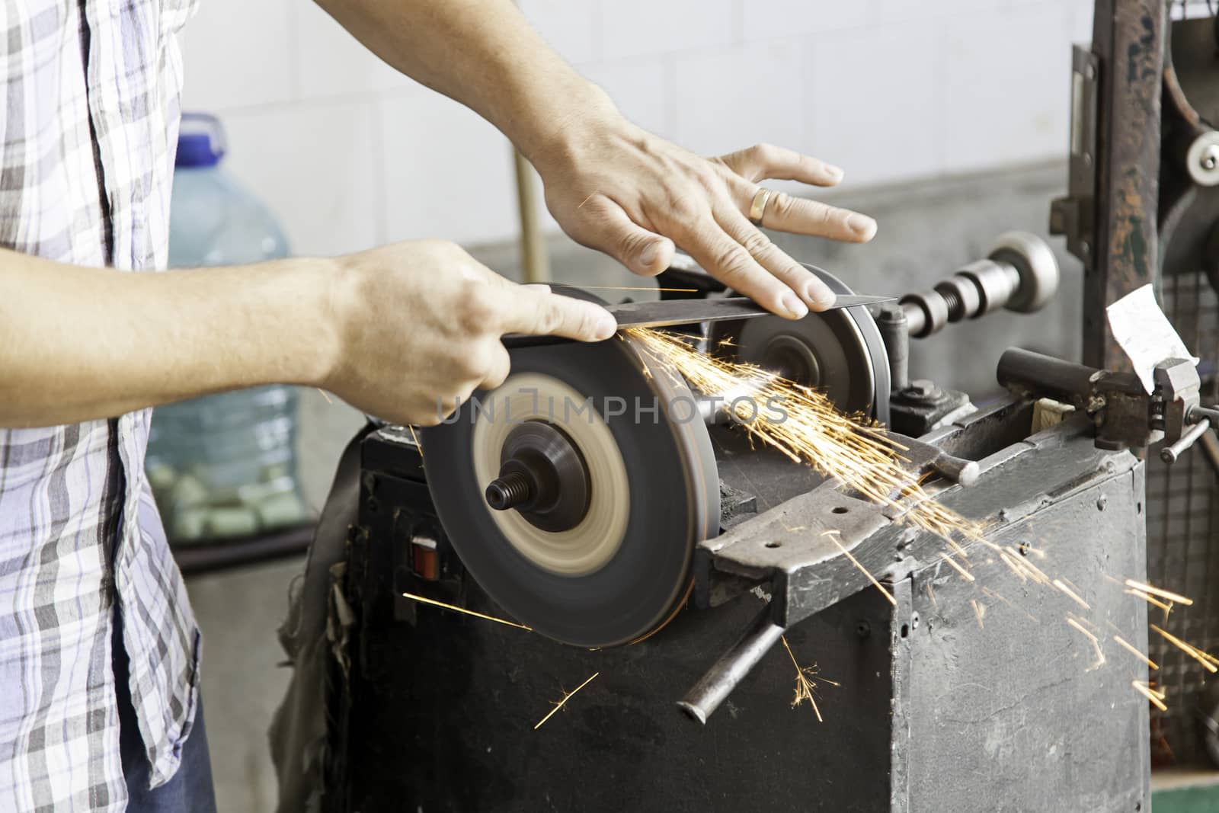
Q1. If I drew a straight line from the metal shaft at 987,286 to the blue plastic water jug at 225,428, how long would it be?
A1. about 1.23 metres

Q2. Between the blue plastic water jug and the metal shaft at 987,286, which is further from where the shot was taken?
A2. the blue plastic water jug

Q3. how long is the blue plastic water jug
A3. about 0.54 metres

